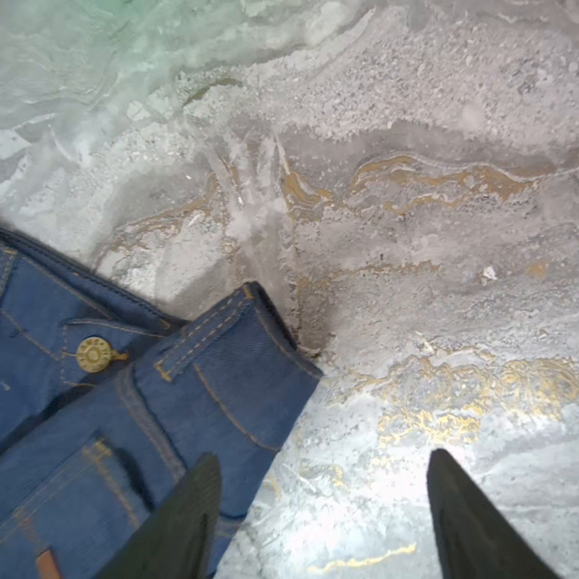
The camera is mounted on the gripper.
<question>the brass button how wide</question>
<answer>2.2 cm</answer>
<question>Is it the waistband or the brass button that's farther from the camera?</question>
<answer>The brass button</answer>
